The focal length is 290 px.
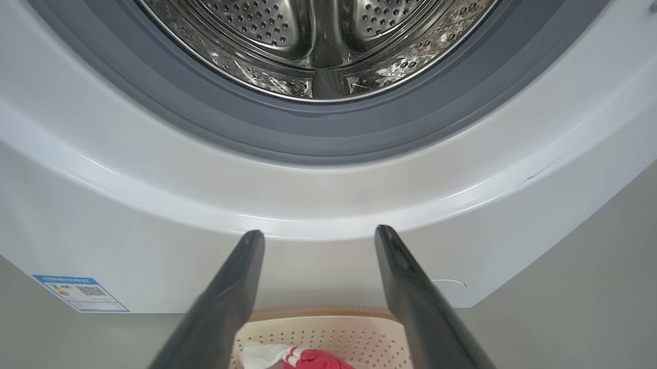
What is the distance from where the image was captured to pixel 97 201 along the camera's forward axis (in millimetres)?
201

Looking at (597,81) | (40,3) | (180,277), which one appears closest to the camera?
(40,3)

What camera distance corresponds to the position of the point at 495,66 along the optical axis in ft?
0.586

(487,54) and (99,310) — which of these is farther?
(99,310)

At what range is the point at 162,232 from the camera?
0.764ft

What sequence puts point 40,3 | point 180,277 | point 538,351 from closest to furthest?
point 40,3
point 180,277
point 538,351

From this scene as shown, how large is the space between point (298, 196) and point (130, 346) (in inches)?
12.76

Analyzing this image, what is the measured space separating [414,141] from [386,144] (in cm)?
2.1

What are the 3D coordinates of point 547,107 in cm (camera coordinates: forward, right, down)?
(19.1, 14.8, -5.2)

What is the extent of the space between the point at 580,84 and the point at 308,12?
1.128 feet

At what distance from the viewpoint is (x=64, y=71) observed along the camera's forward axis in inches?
5.80

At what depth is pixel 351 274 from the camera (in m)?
0.313

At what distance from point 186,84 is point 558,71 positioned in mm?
230

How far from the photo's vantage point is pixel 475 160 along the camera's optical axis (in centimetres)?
22.3

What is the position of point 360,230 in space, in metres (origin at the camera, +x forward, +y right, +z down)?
(0.264, 0.029, 0.042)

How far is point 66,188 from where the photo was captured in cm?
18.9

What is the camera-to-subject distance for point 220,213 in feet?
0.784

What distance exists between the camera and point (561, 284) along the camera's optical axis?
494 mm

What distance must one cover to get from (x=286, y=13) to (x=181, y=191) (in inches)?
12.21

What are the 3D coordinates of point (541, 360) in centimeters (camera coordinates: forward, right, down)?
(40.6, 31.0, 25.7)

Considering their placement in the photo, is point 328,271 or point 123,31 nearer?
point 123,31

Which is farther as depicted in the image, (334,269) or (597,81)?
(334,269)

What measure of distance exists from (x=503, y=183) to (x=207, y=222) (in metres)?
0.241
